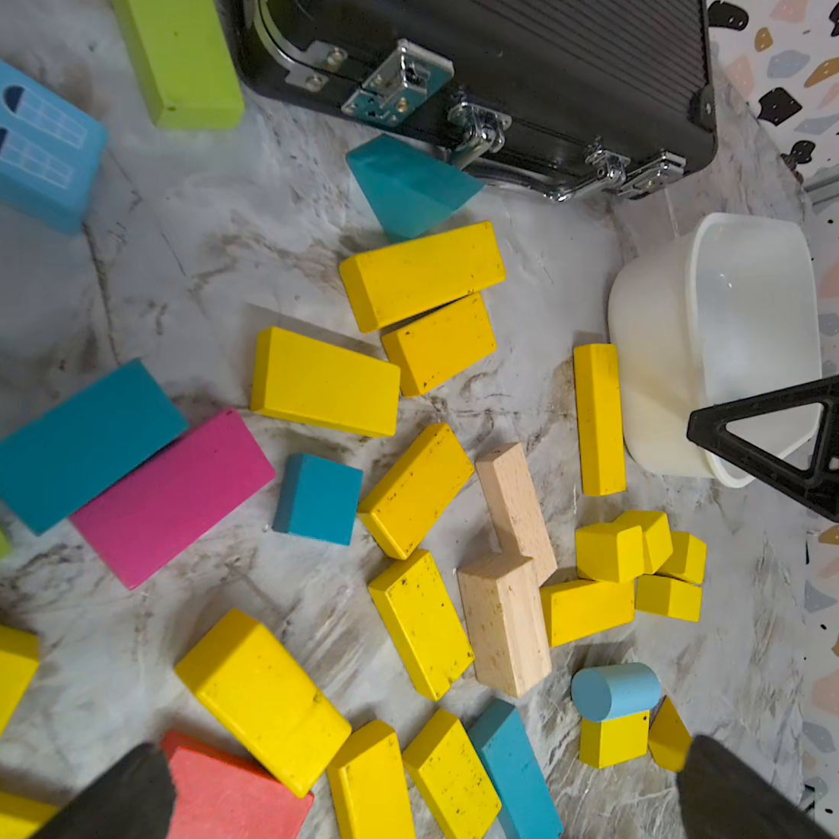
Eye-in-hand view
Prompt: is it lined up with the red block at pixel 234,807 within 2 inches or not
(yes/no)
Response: No

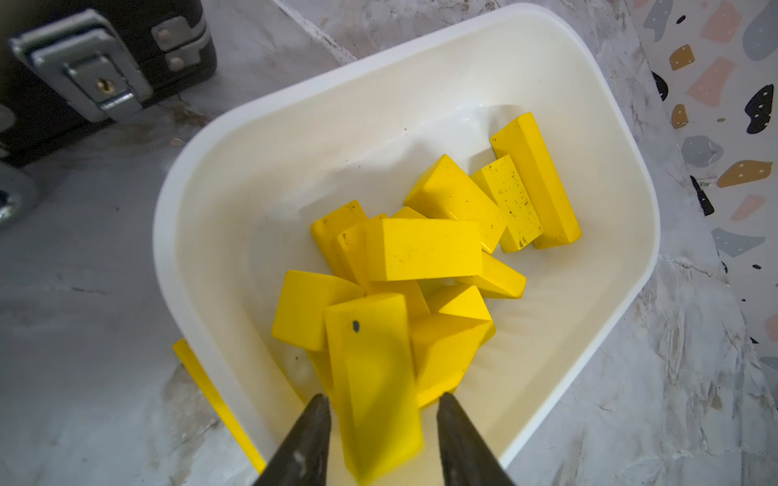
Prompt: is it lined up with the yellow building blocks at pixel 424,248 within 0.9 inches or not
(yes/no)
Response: No

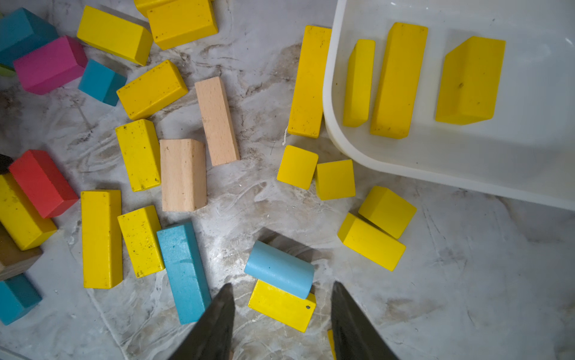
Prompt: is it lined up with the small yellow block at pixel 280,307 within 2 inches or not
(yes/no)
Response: No

